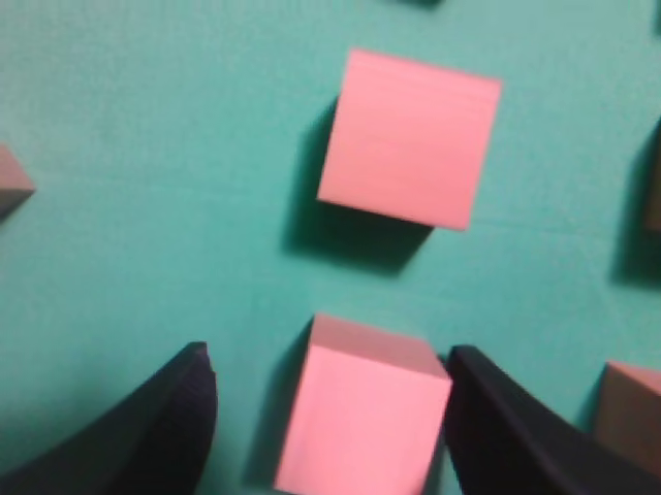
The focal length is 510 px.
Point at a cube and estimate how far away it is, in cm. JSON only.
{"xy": [373, 394], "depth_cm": 10.5}
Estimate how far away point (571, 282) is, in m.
0.132
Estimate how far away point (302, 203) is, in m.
0.132
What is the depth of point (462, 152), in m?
0.100
